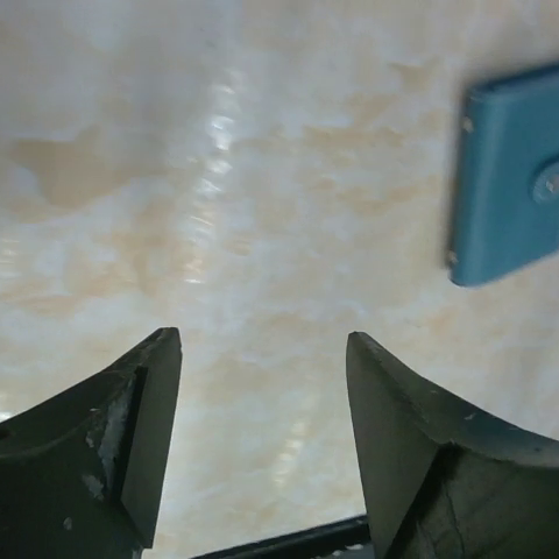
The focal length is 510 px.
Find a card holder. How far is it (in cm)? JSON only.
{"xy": [528, 110], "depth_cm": 23.0}
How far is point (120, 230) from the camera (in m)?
0.196
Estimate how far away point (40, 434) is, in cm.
7.2
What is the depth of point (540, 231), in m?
0.277
